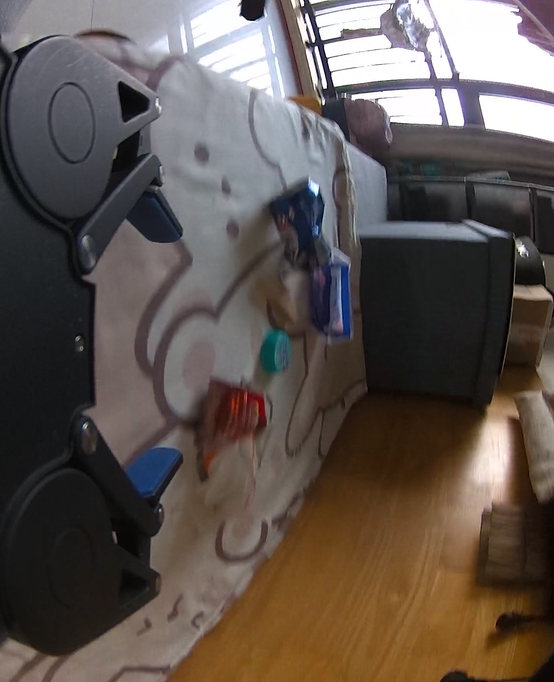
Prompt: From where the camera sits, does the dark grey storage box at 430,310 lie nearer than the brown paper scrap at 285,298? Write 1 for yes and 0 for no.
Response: 0

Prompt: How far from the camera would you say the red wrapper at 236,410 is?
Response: 285mm

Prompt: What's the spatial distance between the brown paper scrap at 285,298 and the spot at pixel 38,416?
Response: 352mm

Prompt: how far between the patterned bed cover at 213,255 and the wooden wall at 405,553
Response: 456mm

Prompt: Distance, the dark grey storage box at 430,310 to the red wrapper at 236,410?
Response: 489mm

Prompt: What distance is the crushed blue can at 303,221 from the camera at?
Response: 334mm

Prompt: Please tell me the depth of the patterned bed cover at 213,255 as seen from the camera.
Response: 280mm

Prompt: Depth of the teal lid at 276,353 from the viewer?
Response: 366mm

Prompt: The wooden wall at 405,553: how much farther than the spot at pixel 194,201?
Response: 96mm

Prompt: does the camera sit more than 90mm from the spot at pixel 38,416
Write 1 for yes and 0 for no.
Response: 0

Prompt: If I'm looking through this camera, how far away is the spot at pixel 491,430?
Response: 514mm

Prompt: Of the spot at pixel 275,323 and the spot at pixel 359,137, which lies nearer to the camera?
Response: The spot at pixel 275,323

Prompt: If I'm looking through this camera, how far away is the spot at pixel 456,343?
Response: 568mm

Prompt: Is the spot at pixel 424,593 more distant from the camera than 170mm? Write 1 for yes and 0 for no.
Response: 1

